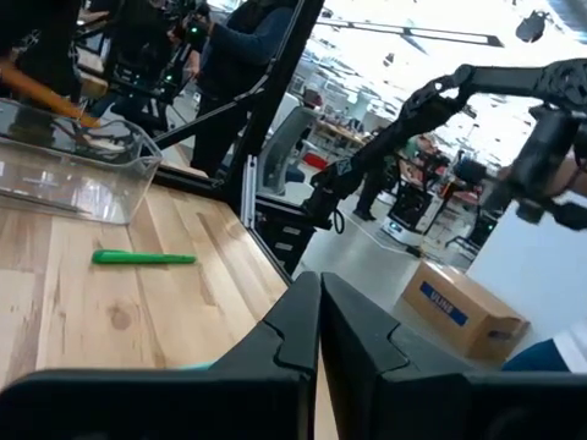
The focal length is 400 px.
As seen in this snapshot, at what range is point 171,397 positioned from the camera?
3.5cm

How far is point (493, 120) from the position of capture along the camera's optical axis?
415.7cm

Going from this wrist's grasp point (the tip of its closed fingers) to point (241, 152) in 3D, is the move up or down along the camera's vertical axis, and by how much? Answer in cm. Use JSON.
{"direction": "up", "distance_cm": 15.7}

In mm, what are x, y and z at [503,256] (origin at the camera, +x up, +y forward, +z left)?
(-298, 3268, -1730)

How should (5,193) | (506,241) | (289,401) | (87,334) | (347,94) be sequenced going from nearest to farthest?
(289,401) → (87,334) → (5,193) → (506,241) → (347,94)

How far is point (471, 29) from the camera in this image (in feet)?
13.080

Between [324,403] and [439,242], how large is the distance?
437.5cm

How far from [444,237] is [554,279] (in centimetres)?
155.0

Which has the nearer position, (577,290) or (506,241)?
(577,290)

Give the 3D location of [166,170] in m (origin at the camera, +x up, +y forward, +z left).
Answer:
(0.100, 0.795, 0.255)

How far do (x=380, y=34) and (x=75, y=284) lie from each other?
464.9 cm

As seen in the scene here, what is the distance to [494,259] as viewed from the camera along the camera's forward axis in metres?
3.315

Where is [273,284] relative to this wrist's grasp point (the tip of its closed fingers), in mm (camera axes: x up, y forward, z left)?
(-75, 478, 39)

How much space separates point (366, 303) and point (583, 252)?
3.434 m

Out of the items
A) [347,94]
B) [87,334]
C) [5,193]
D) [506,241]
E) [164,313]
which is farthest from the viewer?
[347,94]

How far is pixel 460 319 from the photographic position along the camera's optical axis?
2921mm

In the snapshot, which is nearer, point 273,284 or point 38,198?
point 38,198

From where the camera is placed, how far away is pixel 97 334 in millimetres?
342

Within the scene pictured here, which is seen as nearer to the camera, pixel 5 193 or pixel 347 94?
pixel 5 193

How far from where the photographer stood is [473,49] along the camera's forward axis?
4.019 m

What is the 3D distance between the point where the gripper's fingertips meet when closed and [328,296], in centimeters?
2.1

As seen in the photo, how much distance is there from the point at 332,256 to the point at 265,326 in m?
3.508

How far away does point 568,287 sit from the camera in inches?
112.21

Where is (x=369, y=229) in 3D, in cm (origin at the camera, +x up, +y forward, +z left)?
(-10.8, 466.9, -89.6)

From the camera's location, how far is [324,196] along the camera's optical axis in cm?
95.1

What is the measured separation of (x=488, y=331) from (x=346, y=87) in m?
2.992

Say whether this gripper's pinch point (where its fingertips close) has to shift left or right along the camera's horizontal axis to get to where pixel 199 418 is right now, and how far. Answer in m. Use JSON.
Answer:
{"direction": "left", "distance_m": 0.017}
